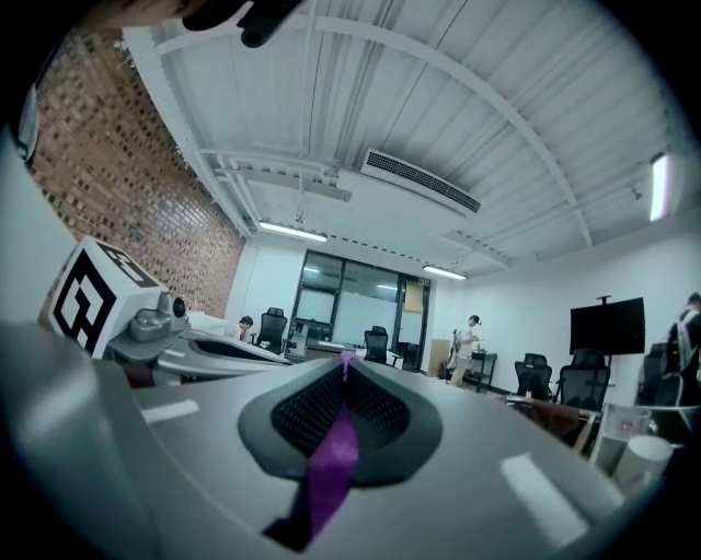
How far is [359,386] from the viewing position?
8.7 centimetres
